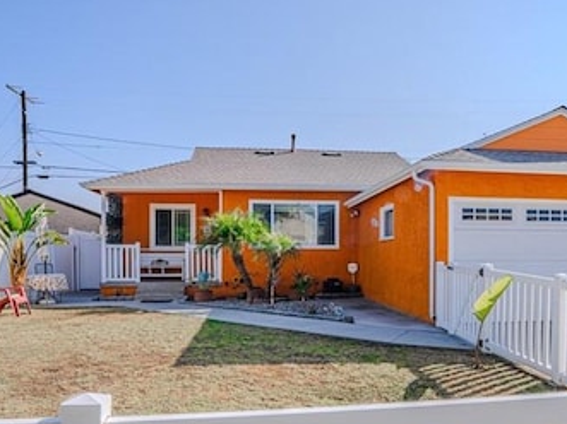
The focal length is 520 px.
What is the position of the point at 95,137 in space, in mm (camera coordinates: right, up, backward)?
(-12007, 4612, -35274)

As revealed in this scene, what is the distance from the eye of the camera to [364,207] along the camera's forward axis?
14.8m

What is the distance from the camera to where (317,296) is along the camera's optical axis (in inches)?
560

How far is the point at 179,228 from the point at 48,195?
11269 mm

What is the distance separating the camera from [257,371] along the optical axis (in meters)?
5.77

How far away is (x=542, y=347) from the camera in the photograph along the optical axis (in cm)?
551

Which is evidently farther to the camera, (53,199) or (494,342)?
(53,199)

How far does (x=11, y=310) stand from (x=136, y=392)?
8598 millimetres

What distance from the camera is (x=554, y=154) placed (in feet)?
37.3

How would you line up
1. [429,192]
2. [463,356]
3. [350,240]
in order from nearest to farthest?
[463,356]
[429,192]
[350,240]

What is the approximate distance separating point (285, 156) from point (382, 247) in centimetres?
721

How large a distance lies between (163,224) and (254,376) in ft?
40.2

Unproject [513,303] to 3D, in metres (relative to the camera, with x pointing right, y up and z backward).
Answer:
(2.84, -1.13, -6.21)

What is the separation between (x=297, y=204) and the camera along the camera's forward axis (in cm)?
1531

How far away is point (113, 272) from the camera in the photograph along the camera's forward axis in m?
14.8

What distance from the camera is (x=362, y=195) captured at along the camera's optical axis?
538 inches

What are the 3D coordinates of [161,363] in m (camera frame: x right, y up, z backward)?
(-1.46, -1.84, -6.25)

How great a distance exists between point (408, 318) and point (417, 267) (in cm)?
103

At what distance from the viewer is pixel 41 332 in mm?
8704

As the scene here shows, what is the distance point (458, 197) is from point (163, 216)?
10.4 meters

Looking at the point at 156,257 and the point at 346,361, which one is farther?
the point at 156,257

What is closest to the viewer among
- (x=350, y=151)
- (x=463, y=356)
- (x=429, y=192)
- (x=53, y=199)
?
(x=463, y=356)

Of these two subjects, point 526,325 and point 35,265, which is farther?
point 35,265
